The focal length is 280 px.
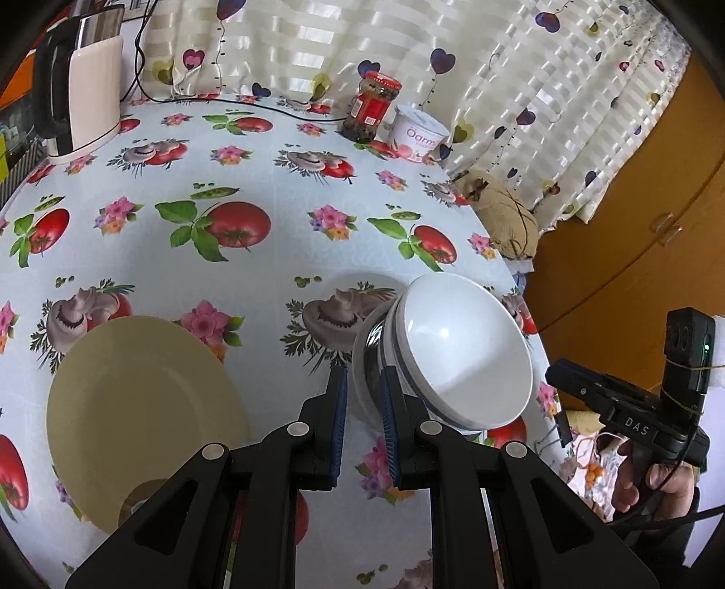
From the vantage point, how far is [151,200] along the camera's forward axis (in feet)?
0.718

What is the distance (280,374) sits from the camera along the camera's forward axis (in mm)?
193

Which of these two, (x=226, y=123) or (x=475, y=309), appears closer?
(x=475, y=309)

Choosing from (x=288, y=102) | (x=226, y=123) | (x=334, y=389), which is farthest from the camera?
(x=288, y=102)

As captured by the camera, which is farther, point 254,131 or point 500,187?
point 500,187

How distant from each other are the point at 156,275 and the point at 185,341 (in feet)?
0.290

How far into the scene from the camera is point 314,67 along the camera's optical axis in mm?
393

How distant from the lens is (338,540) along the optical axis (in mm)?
142

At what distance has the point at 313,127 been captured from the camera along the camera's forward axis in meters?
0.424

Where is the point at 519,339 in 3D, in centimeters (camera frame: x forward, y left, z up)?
(18.5, -12.0, -2.6)

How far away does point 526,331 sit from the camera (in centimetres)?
33.6

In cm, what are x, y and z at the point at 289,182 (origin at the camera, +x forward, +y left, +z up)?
(30.9, 8.7, 14.8)

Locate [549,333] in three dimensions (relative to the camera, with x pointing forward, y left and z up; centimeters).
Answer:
(88.3, -72.1, -11.0)

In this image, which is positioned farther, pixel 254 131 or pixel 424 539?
pixel 254 131

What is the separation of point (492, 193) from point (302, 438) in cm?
73.8

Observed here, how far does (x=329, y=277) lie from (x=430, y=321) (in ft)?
0.361

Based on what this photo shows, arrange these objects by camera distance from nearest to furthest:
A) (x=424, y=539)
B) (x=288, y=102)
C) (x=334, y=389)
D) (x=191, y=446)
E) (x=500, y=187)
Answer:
(x=334, y=389) < (x=191, y=446) < (x=424, y=539) < (x=288, y=102) < (x=500, y=187)

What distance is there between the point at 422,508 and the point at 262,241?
0.897 ft

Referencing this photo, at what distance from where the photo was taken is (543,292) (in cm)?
90.8

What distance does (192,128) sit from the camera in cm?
30.7

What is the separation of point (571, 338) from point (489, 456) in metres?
1.033

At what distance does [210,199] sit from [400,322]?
239 millimetres

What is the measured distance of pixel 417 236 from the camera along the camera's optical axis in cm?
34.6
